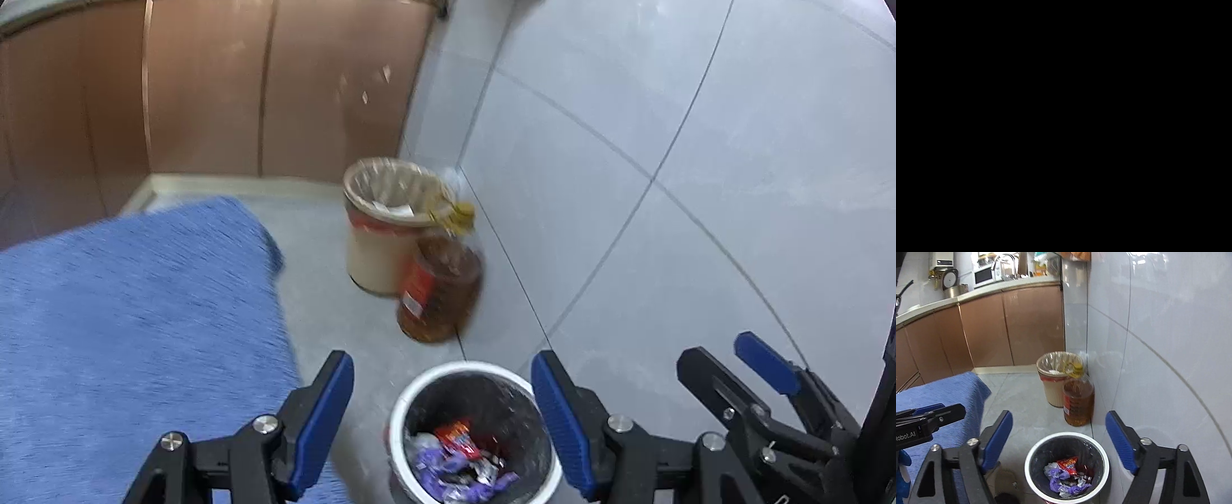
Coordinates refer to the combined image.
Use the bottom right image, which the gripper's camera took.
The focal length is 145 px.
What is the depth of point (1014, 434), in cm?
74.9
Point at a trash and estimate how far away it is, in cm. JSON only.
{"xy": [1067, 478], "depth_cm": 42.2}
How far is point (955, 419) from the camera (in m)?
0.125
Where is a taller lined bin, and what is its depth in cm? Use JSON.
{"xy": [1054, 380], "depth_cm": 77.6}
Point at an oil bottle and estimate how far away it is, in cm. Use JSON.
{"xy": [1078, 401], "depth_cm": 68.7}
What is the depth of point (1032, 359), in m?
1.210
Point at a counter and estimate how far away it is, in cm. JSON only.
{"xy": [967, 295], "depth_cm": 88.4}
